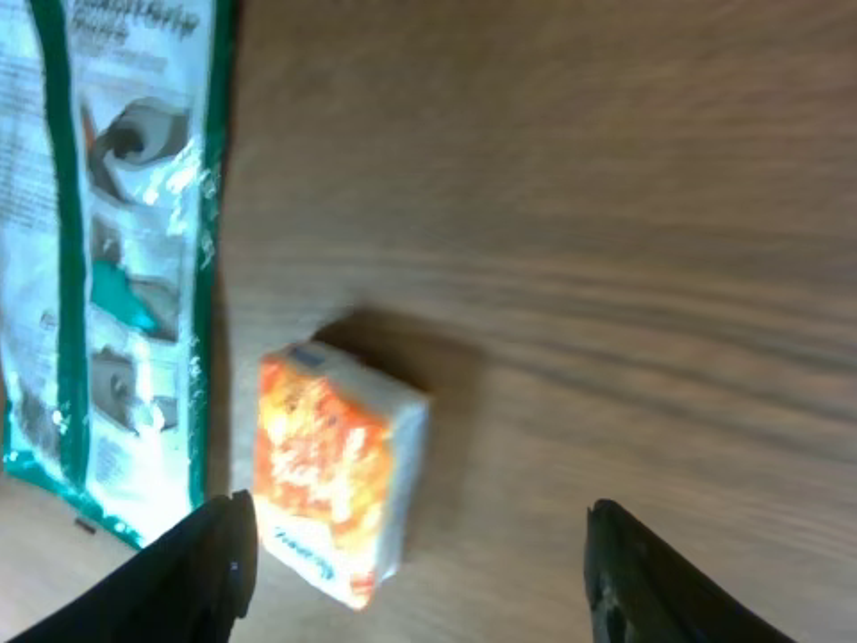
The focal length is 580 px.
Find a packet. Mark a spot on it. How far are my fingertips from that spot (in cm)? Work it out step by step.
Where the fingertips would meet: at (404, 532), depth ≈ 9.5 cm
Packet: at (341, 427), depth ≈ 16.9 cm
Ahead = object depth - fingertip depth = 16.9 - 9.5 = 7.4 cm
Right of the fingertips ≈ -1.8 cm
Down from the fingertips ≈ -0.3 cm
Total distance = √(ahead² + right² + down²) = √(7.4² + (-1.8)² + (-0.3)²) = 7.6 cm
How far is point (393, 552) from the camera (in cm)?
19.4
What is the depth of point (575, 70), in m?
0.135
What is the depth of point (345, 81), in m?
0.165
